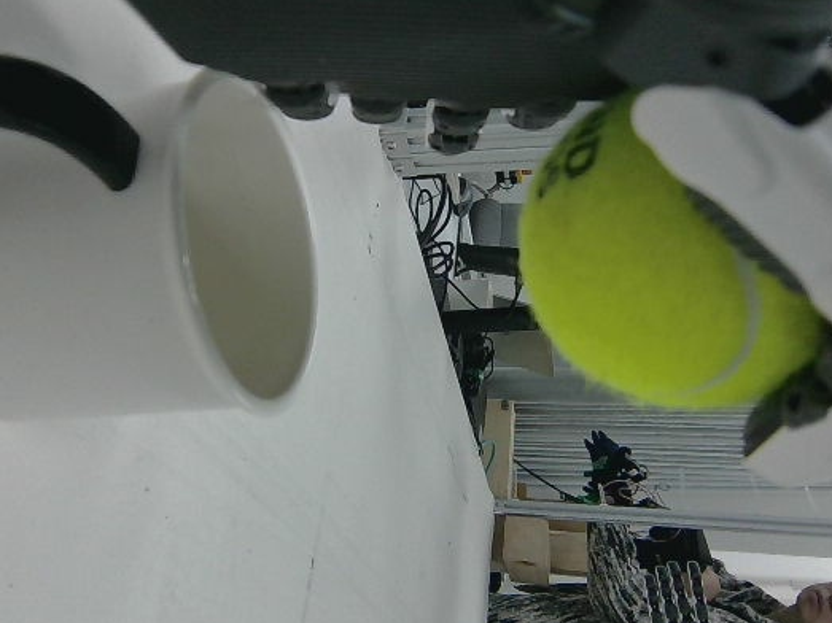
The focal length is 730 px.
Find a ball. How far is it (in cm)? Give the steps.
Position in the image: (648, 299)
Edges: (545, 160), (750, 402)
Apparent size = sqrt((750 - 545)**2 + (402 - 160)**2) = 317 px
True size ~ 5.6 cm
Depth = focal length * true size / apparent size = 730 * 5.6 / 317 = 12.9 cm
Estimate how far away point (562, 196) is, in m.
0.125
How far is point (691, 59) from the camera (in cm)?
7.9
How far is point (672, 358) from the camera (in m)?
0.125
